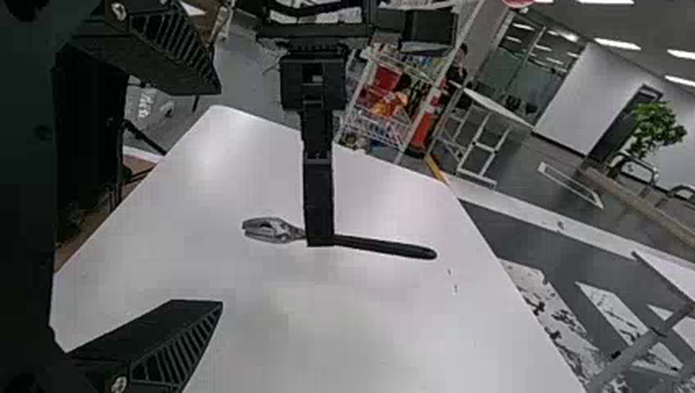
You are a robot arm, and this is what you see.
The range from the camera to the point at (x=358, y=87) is 1256 millimetres.
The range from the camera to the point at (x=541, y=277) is 2384 millimetres.
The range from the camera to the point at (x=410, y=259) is 548 millimetres.
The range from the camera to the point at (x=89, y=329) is 276 millimetres.
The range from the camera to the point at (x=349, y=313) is 403 millimetres.
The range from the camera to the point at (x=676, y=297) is 3125 millimetres.
